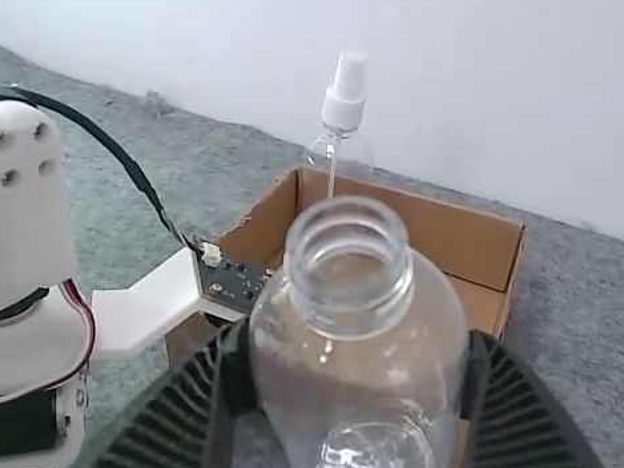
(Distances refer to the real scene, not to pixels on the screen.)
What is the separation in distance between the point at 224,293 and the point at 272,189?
17.1 centimetres

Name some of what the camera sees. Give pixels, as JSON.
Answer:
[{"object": "clear uncapped bottle", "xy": [350, 301]}]

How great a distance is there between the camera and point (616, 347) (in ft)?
1.095

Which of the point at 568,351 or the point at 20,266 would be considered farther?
the point at 568,351

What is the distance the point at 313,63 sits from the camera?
486 mm

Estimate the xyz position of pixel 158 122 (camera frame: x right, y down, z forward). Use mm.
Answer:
(-133, -97, 530)

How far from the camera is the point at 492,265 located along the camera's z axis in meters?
0.363

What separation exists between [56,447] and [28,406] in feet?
0.056

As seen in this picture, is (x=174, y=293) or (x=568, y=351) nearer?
(x=174, y=293)

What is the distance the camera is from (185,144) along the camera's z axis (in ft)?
1.637

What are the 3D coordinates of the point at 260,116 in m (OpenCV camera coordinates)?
(-0.047, -0.106, 0.540)

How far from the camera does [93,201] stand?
418 mm

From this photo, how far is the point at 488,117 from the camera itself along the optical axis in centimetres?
44.2

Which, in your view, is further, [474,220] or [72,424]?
[474,220]

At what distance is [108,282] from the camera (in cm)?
35.6

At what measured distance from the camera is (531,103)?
422 mm

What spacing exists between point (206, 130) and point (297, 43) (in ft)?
0.358

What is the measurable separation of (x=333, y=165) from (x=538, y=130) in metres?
0.175
